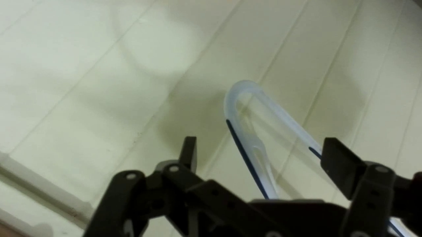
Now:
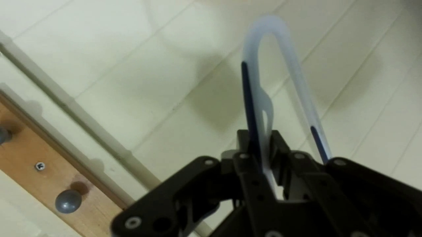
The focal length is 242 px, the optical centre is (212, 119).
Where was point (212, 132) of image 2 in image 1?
hidden
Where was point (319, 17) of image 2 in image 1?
[282, 11]
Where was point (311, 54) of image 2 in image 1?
[281, 50]
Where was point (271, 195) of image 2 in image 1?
on the gripper
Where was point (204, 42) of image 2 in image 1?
[159, 60]
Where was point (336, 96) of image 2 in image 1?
[318, 90]
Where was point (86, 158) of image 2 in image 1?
[29, 226]
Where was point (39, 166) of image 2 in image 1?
out of view
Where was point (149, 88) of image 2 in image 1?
[102, 123]
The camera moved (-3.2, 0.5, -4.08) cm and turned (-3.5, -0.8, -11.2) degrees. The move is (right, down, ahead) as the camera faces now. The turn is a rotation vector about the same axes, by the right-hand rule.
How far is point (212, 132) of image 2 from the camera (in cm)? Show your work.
In image 1: hidden, so can't triangulate
Depth ≈ 31.4 cm
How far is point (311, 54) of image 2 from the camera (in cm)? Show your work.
In image 1: (281, 50)
Lens distortion: small
With the camera's turn undone = (281, 50) rotated by (3.5, 0.8, 11.2) degrees = (300, 49)
Shift in x = 300 - 311 = -11 px
Pixels from centre = 300 - 212 = 88 px
Depth = (focal length × move right - pixels from centre × move ahead) / shift = (242 × (-3.2) - 88 × (-4.08)) / (-11) = (-774.4 - (-359.04)) / (-11) = -415.36 / (-11) = 37.8 cm
